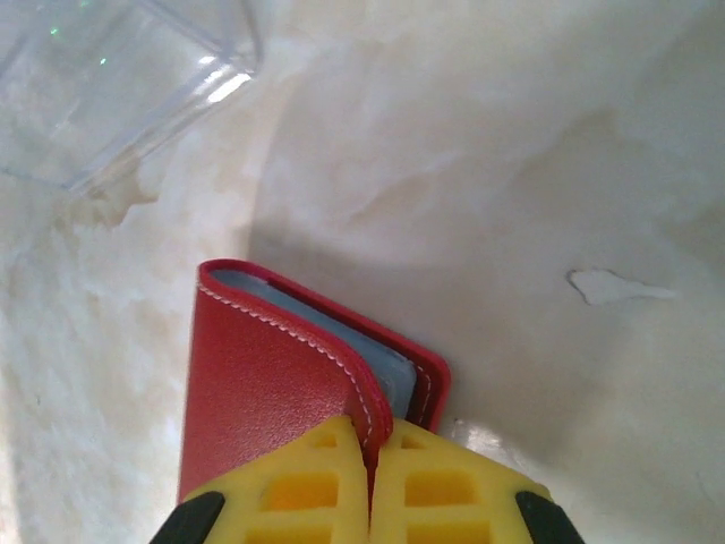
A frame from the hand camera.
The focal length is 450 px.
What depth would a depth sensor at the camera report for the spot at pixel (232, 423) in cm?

Approximately 11.7 cm.

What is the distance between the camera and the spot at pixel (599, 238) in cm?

Approximately 8.0 cm.

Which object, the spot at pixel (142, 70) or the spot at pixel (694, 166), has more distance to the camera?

The spot at pixel (142, 70).

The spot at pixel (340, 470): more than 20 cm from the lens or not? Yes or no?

No.

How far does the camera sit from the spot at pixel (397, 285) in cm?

Approximately 10.5 cm.

